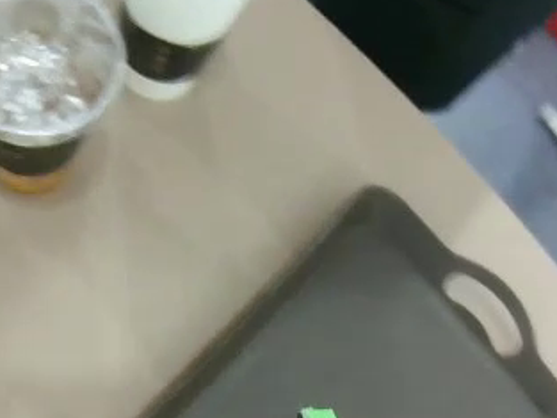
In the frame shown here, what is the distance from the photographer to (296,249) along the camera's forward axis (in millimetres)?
475

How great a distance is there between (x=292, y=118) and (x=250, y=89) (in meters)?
0.040

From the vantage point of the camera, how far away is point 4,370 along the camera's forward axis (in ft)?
1.237

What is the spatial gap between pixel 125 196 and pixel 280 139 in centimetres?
13.1

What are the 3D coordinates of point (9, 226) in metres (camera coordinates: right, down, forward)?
(-0.179, 0.011, 0.406)

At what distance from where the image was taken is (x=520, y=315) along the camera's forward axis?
488mm

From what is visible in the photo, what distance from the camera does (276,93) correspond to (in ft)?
1.679

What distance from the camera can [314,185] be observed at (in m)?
0.497

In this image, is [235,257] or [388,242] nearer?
[235,257]

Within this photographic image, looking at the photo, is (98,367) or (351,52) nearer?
(98,367)

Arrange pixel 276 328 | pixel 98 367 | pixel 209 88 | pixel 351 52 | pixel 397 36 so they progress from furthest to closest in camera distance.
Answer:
pixel 397 36, pixel 351 52, pixel 209 88, pixel 276 328, pixel 98 367

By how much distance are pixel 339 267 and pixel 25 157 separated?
244 millimetres

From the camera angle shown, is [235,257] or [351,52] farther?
[351,52]

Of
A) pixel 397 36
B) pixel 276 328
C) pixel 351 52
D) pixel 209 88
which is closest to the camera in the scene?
pixel 276 328

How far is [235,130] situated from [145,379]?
0.198 metres

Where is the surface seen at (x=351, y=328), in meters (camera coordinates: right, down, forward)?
(0.055, 0.087, 0.467)

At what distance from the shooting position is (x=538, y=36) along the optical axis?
2.134 metres

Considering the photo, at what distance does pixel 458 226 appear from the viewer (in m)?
0.535

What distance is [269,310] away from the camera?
438 mm

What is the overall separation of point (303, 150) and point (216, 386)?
0.194m

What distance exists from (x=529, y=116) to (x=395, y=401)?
68.30 inches

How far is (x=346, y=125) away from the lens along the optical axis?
0.525m

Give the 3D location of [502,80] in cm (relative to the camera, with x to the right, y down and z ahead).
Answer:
(73.0, -41.0, 198.0)
